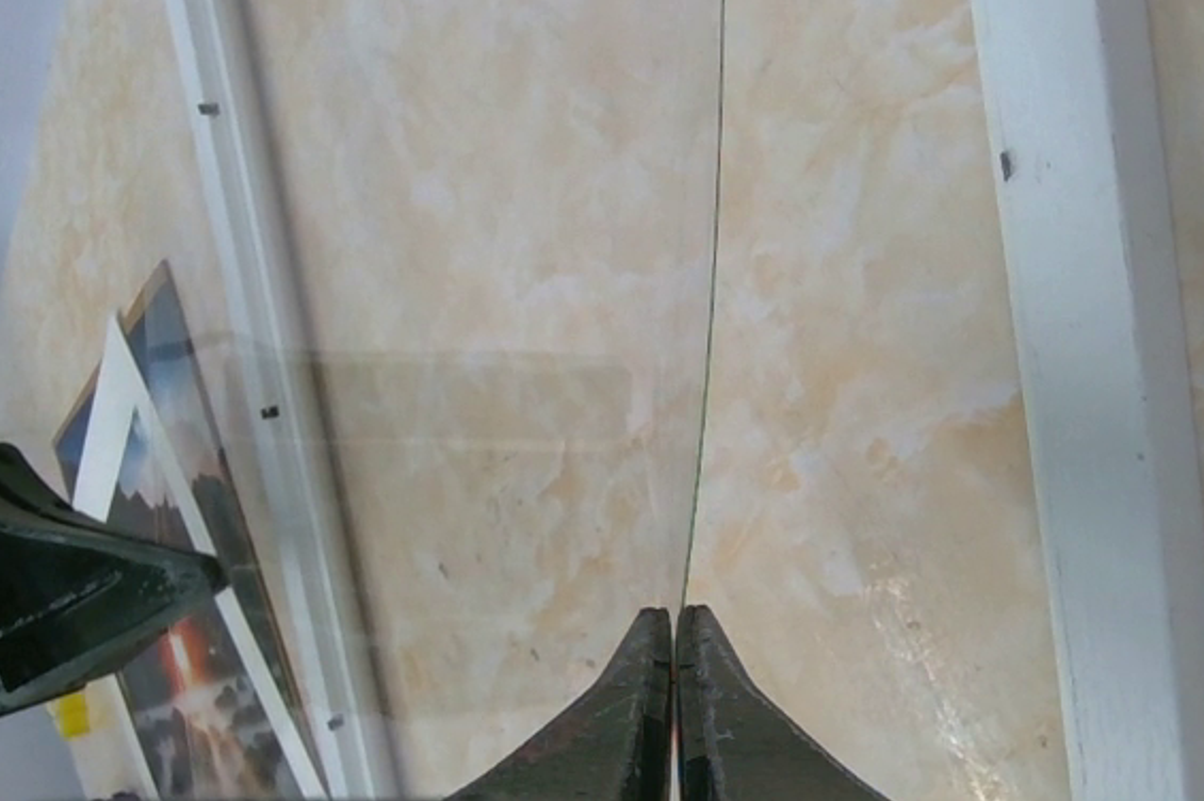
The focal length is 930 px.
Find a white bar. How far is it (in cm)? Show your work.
Location: (1064, 30)
Endpoints: (1026, 404), (1187, 384)
Apparent size = sqrt((1187 - 1026)**2 + (404 - 384)**2) = 162 px
Physical size ~ 2.7 cm
Distance from the camera = focal length * physical size / apparent size = 930 * 2.7 / 162 = 15.5 cm
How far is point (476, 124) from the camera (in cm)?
28.6
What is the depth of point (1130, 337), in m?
0.15
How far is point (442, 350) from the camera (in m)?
0.32
